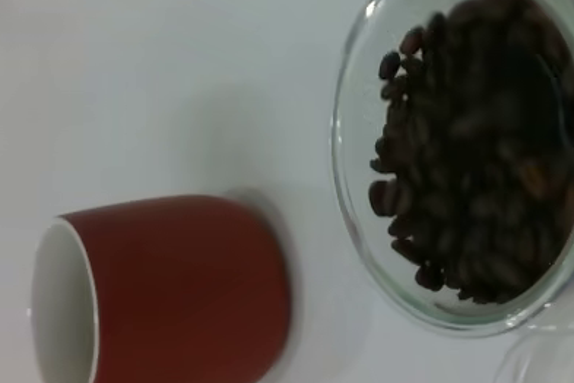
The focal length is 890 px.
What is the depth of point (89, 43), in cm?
55.4
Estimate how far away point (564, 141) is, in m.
0.193
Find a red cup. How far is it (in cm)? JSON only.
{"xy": [161, 307], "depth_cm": 34.4}
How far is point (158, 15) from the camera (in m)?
0.482
